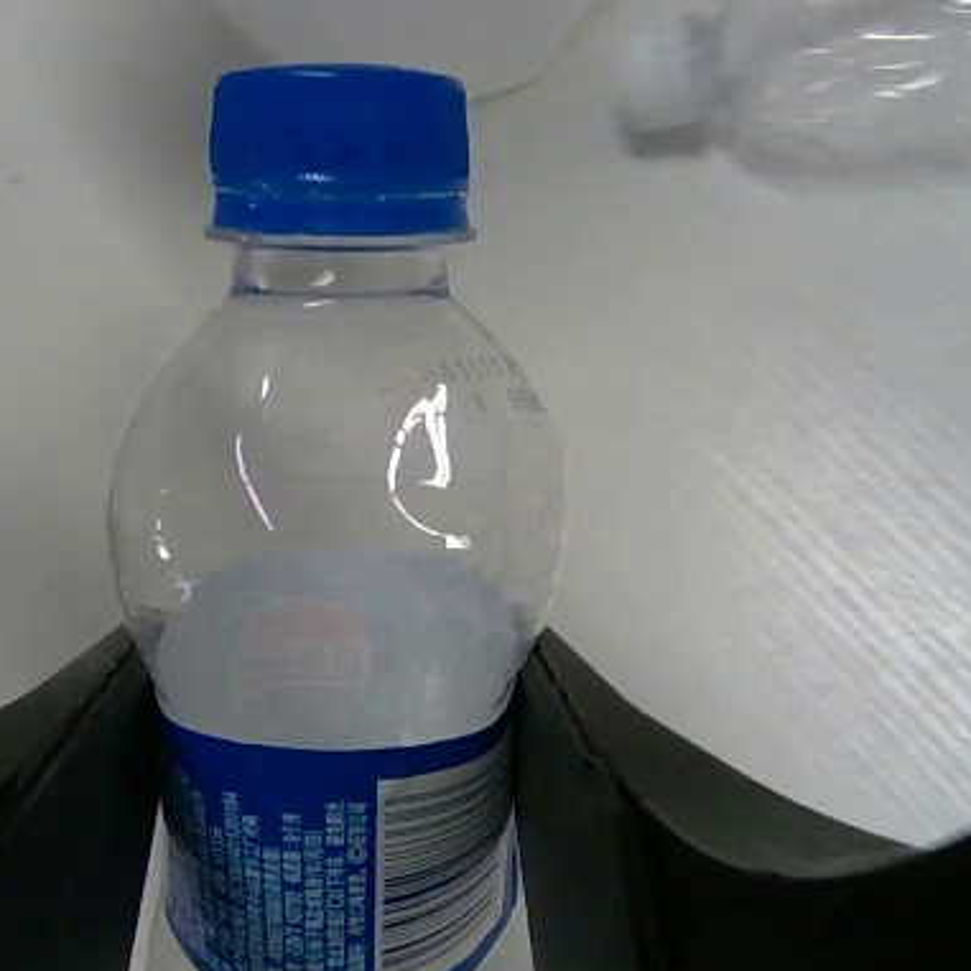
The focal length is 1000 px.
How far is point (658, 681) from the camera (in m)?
0.289
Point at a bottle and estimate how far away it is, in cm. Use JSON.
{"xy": [337, 510], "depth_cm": 10.9}
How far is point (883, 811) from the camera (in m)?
0.257
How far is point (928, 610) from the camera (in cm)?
26.5
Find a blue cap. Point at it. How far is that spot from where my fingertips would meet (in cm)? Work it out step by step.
Where the fingertips would meet: at (343, 636), depth ≈ 14.9 cm
Blue cap: at (324, 151), depth ≈ 10.6 cm
Ahead = object depth − fingertip depth = 10.6 − 14.9 = -4.3 cm
Right of the fingertips ≈ 0.0 cm
Down from the fingertips ≈ -5.6 cm
Distance = √(ahead² + right² + down²) = √((-4.3)² + 0.0² + (-5.6)²) = 7.1 cm
